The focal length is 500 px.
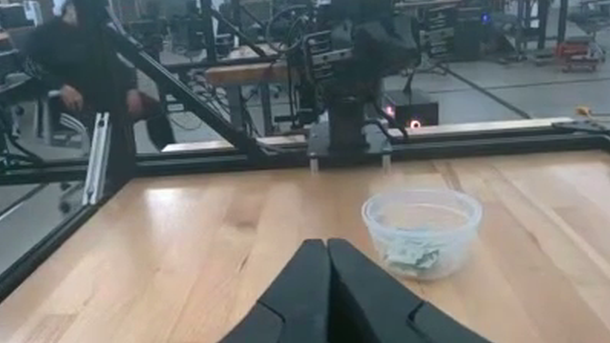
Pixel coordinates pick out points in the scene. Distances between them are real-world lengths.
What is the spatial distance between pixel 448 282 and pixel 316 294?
0.39 m

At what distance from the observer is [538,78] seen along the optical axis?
4684 millimetres

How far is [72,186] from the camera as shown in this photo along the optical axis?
0.79 meters

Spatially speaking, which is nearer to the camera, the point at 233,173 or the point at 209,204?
the point at 209,204

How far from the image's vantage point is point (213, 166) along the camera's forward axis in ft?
2.55

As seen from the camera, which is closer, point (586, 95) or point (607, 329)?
point (607, 329)

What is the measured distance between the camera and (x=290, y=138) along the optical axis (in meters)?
0.92

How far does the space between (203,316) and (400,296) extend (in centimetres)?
36.9

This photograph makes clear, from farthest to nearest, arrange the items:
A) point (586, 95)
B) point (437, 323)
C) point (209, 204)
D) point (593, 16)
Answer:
1. point (593, 16)
2. point (586, 95)
3. point (209, 204)
4. point (437, 323)

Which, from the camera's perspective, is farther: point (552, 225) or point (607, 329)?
point (552, 225)

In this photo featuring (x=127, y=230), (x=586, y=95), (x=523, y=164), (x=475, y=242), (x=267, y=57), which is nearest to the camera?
(x=475, y=242)

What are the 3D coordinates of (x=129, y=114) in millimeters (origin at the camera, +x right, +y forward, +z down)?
(-274, 765, -90)

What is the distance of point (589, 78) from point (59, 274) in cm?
494.6

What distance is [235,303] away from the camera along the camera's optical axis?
430mm

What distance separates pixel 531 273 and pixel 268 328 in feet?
1.43

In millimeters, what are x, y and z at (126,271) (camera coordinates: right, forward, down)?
(-183, 498, 102)

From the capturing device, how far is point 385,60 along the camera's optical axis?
550 millimetres

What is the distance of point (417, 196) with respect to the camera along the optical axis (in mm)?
507

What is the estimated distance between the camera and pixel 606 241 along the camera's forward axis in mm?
488

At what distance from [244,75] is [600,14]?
427.4cm

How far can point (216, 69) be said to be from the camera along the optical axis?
1.98 metres

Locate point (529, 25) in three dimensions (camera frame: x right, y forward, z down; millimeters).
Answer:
(2145, 4879, -1401)

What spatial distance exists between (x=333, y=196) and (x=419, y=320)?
1.912 ft
